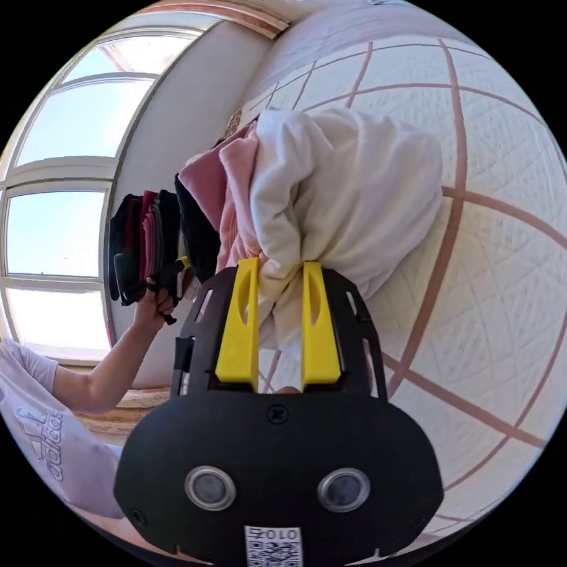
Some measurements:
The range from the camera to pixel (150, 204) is 417 mm.
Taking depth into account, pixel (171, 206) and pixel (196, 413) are 611 mm apart.
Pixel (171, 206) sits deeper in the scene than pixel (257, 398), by 414 mm.
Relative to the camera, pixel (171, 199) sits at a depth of 456 mm.
